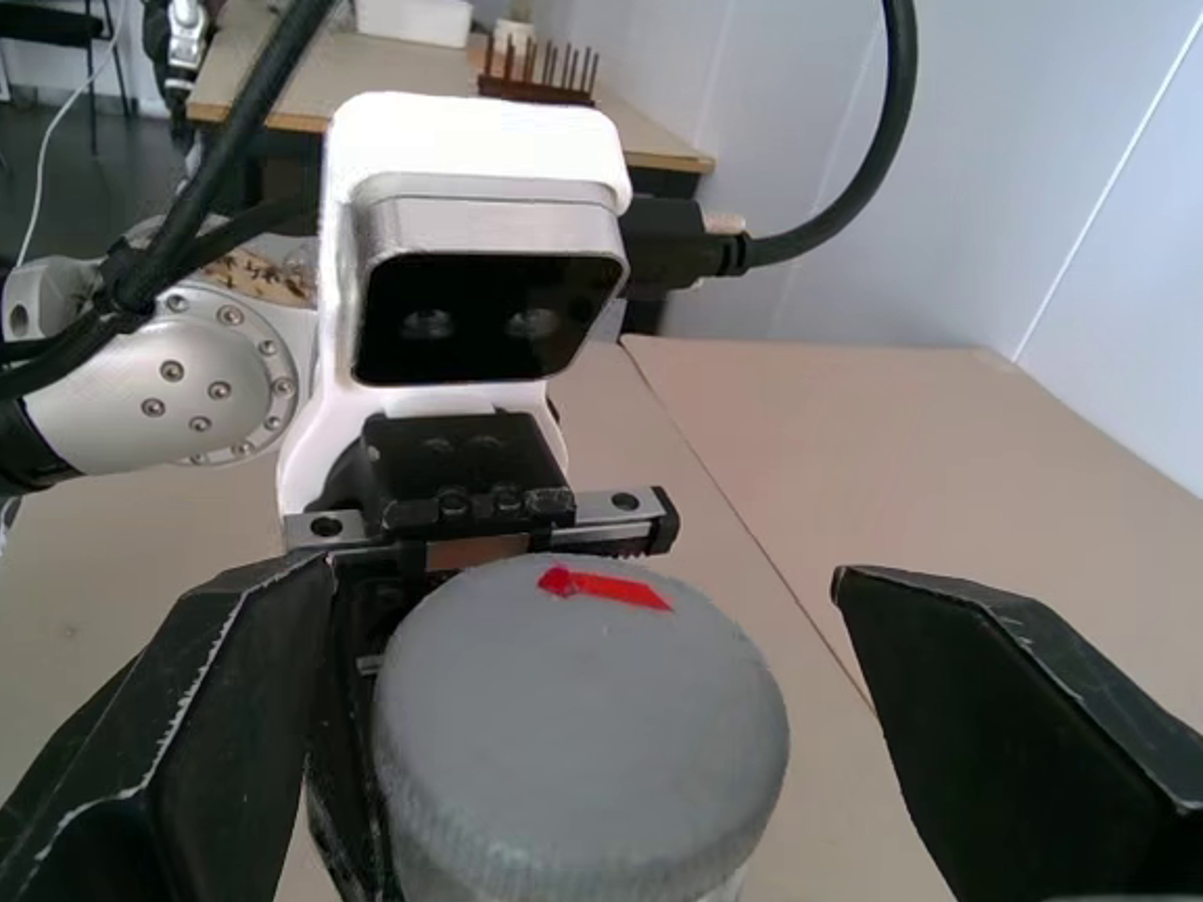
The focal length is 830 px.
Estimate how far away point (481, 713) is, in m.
0.09
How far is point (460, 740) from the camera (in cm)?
8.5
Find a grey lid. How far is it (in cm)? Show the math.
Location: (583, 750)
Endpoints: (378, 690), (780, 780)
Apparent span = sqrt((780 - 378)^2 + (780 - 690)^2) = 412 px
Actual span ≈ 4.5 cm
Distance from the camera = focal length * actual span / apparent span = 830 * 4.5 / 412 = 9.1 cm
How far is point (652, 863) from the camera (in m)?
0.08
